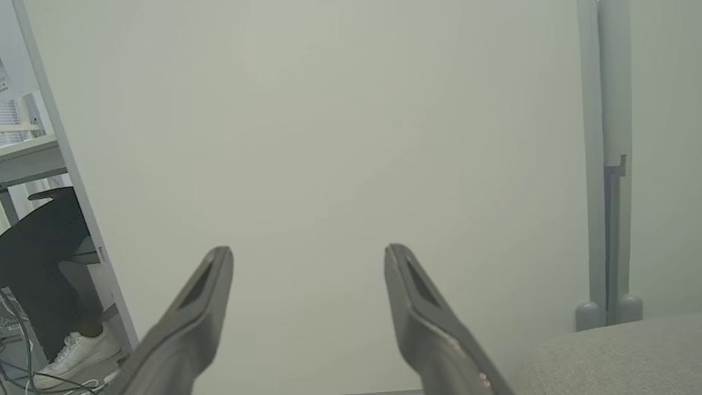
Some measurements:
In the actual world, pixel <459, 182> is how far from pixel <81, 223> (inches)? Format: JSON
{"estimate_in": 54.4}
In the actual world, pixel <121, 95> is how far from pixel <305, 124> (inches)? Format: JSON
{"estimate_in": 14.6}
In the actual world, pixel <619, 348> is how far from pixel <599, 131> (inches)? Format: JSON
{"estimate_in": 15.6}
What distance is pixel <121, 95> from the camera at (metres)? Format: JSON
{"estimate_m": 0.699}
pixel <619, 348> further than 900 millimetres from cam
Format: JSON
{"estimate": false}
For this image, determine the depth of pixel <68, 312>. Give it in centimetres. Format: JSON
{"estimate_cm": 124.5}
